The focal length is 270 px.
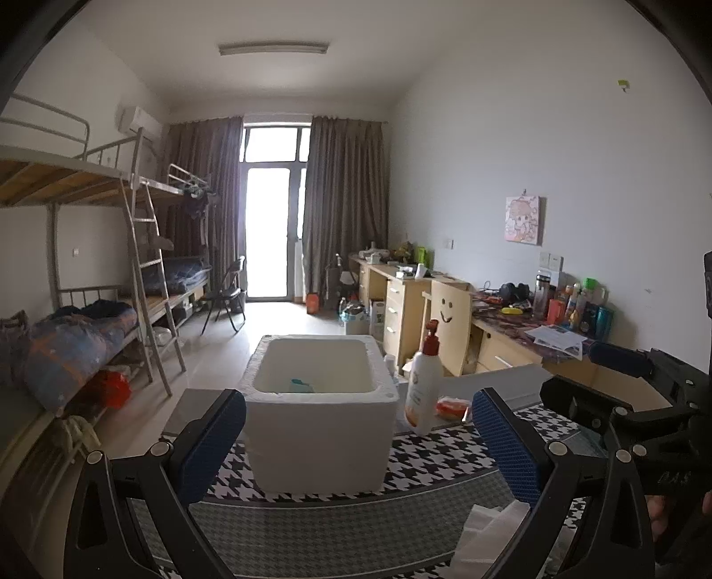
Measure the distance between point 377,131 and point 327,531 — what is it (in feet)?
14.065

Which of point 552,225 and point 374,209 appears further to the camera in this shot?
point 374,209

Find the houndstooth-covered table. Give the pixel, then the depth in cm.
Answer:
[338, 526], 25.6 cm

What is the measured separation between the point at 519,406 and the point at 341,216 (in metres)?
3.543

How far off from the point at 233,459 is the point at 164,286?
6.081ft

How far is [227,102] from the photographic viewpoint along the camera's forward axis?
2.750 m

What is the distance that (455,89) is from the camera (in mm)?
1810

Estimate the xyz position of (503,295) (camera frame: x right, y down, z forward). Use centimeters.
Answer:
(80.1, -8.6, 136.4)

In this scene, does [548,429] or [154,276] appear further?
[154,276]

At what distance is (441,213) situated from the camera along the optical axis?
94.02 inches

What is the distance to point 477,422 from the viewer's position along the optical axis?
0.322 feet

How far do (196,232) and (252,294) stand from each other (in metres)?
1.222

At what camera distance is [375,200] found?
145.35 inches

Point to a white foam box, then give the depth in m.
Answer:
[321,428], 0.265 m

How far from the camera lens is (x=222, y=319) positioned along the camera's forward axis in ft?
9.869

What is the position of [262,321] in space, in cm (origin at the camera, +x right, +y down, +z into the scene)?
(-111.1, 12.4, 307.6)

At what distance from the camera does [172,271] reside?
273.3 centimetres

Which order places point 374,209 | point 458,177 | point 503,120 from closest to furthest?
point 503,120, point 458,177, point 374,209

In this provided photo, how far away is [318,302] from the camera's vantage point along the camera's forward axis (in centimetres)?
362.5
